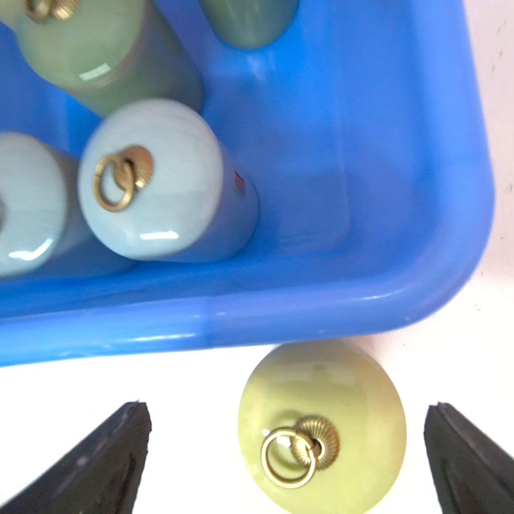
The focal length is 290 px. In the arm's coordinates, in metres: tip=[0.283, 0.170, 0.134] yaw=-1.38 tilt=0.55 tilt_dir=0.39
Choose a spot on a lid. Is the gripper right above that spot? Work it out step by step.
Lid: at (4, 186)
Going straight down, the gripper lands at: (304, 382)
Offset right in the picture: about -0.160 m
Offset up in the picture: about 0.089 m
Picture right, in the arm's axes = (cos(yaw), sin(yaw)) = (cos(-1.38), sin(-1.38)) = (0.190, -0.982)
Picture up, in the arm's axes = (-sin(yaw), cos(yaw)) = (0.982, 0.190)
Move = offset right * picture right + offset up * picture up = -0.160 * (0.190, -0.982) + 0.089 * (0.982, 0.190) = (0.057, 0.174) m
New position = tip + move = (0.283, 0.170) + (0.057, 0.174) = (0.340, 0.344) m
Length of the move = sqrt(0.057^2 + 0.174^2) = 0.183 m
Lined up (within 0.02 m)? 0.183 >= 0.02, so no
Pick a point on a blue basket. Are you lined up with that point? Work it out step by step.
Blue basket: at (345, 113)
Going straight down, the gripper lands at: (304, 382)
Offset right in the picture: about 0.024 m
Offset up in the picture: about 0.163 m
Picture right, in the arm's axes = (cos(yaw), sin(yaw)) = (cos(-1.38), sin(-1.38)) = (0.190, -0.982)
Picture up, in the arm's axes = (-sin(yaw), cos(yaw)) = (0.982, 0.190)
Move = offset right * picture right + offset up * picture up = 0.024 * (0.190, -0.982) + 0.163 * (0.982, 0.190) = (0.165, 0.007) m
New position = tip + move = (0.283, 0.170) + (0.165, 0.007) = (0.448, 0.177) m
Length of the move = sqrt(0.165^2 + 0.007^2) = 0.165 m
Lined up (within 0.02 m)? 0.165 >= 0.02, so no
